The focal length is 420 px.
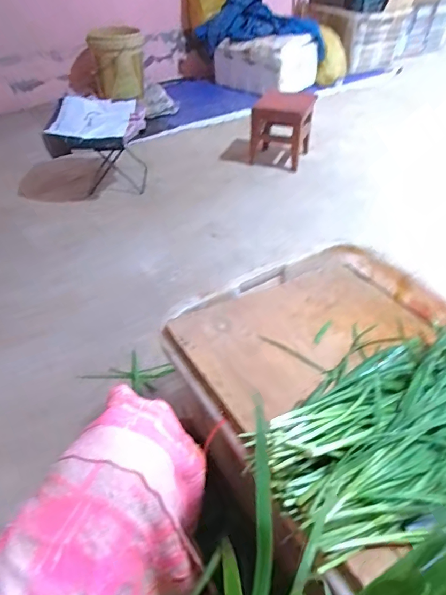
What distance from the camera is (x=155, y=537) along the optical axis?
18.54 inches

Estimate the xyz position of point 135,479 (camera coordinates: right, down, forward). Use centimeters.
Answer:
(-9.0, 18.9, 43.4)

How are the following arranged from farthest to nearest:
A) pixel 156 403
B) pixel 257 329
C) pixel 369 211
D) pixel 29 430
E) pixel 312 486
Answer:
pixel 369 211, pixel 29 430, pixel 257 329, pixel 156 403, pixel 312 486

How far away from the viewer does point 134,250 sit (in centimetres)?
150.4

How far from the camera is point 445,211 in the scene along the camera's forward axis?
2.365 meters

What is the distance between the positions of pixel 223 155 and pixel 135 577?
1916mm

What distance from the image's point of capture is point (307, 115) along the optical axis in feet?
6.246

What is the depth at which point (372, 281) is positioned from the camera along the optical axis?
2.864 ft

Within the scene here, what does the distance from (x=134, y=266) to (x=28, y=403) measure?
0.579 meters

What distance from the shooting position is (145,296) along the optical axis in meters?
1.360

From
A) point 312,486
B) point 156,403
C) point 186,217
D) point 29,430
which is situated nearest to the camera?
point 312,486

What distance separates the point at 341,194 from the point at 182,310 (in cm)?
160.5

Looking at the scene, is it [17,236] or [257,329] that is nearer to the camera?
[257,329]

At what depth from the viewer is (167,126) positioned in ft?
8.027

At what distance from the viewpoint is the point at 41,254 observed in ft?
4.886

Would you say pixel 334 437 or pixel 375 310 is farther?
pixel 375 310

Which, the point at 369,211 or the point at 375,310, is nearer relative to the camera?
the point at 375,310

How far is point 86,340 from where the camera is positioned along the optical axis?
1186mm

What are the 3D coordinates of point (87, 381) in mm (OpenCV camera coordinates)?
(-344, 214, 1069)

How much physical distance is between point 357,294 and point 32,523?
64.5 cm

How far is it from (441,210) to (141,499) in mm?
2413

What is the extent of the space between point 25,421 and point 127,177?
1215 mm

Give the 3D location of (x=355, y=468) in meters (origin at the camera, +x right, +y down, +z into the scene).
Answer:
(0.142, 0.182, 0.452)
